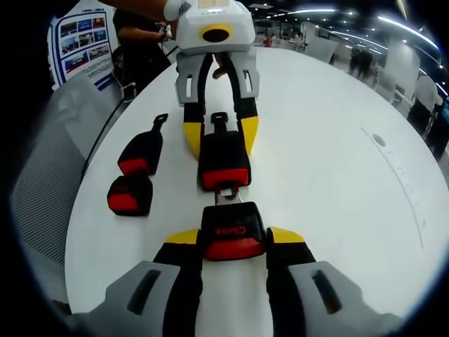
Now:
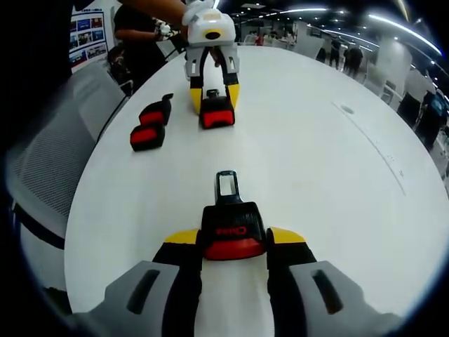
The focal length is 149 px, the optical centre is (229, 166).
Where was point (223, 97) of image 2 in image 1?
[234, 133]
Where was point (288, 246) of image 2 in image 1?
on the gripper
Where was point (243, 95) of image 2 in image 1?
[259, 118]
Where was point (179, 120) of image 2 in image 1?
[173, 162]
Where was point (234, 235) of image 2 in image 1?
on the gripper
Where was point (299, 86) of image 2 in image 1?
[323, 103]
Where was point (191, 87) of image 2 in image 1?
[186, 120]
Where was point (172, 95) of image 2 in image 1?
[166, 116]
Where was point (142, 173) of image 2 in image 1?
[128, 247]
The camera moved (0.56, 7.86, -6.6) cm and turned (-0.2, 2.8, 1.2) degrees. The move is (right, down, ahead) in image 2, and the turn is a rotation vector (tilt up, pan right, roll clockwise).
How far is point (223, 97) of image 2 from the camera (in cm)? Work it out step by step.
Match in image 1: (234, 133)
Lens distortion: too large to triangulate
Estimated depth ≈ 23.6 cm
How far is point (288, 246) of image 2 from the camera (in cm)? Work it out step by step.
Match in image 1: it moves with the camera, so can't triangulate
Estimated depth ≈ 7.8 cm
